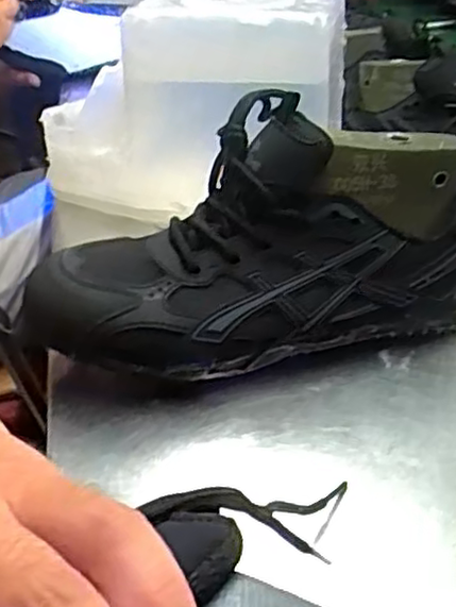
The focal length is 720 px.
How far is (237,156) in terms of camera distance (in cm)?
38.4

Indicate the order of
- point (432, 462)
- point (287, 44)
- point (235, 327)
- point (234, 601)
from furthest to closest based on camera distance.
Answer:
point (287, 44) → point (235, 327) → point (432, 462) → point (234, 601)

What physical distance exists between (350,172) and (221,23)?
0.609 ft

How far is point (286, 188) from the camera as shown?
37.1cm

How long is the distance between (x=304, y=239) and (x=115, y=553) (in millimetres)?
238

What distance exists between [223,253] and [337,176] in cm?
7.4

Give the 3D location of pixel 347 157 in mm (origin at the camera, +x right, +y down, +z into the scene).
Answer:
(64, -78, 376)

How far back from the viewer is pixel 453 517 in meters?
0.32

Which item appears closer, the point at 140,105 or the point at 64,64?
the point at 140,105

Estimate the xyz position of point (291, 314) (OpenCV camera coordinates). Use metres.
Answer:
(0.034, 0.006, 0.385)

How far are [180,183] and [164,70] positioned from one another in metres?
0.09

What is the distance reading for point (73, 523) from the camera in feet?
0.57

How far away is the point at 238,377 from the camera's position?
1.300ft

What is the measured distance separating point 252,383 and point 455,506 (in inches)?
4.93

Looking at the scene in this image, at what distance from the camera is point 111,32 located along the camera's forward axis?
91.2 centimetres

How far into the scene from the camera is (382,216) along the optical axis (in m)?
0.39

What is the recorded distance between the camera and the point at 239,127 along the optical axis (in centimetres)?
38.5

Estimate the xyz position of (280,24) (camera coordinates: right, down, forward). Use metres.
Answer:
(0.036, -0.191, 0.479)

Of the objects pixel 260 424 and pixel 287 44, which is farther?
pixel 287 44

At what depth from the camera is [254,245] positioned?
1.246 ft

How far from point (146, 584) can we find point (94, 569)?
0.50 inches

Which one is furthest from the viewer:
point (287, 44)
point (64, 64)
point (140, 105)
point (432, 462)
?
point (64, 64)

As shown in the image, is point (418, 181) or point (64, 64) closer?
point (418, 181)
